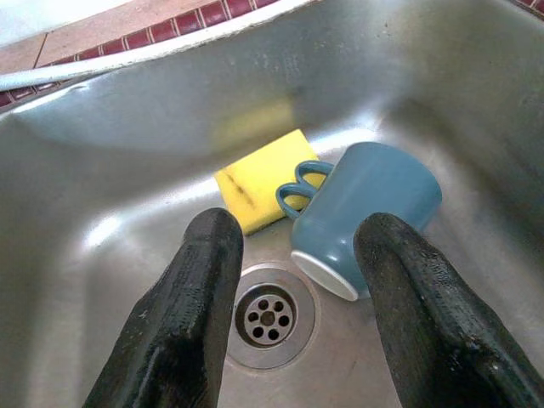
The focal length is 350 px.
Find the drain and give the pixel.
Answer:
(268, 320)

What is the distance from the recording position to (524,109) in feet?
0.660

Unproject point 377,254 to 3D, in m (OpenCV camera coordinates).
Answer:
(0.027, 0.013, 0.088)

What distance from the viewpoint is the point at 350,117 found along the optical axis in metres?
0.320

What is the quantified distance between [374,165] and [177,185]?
19.2 centimetres

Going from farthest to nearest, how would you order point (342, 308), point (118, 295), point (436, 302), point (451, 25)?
point (118, 295) > point (342, 308) > point (451, 25) > point (436, 302)

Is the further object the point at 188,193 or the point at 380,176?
the point at 188,193

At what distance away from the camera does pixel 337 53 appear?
10.50 inches

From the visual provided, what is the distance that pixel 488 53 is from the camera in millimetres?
212

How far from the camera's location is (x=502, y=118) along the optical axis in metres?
0.223

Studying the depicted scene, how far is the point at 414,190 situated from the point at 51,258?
303 millimetres

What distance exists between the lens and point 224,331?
74mm

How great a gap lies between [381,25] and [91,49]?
21.2 centimetres

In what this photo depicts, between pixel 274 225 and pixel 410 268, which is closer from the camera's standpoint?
pixel 410 268

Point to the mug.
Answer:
(366, 213)

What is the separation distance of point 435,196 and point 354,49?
0.130 metres

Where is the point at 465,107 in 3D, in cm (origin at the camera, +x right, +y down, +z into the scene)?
(14.3, -7.1, 25.2)

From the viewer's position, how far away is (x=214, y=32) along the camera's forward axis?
230 mm

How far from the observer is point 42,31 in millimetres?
286
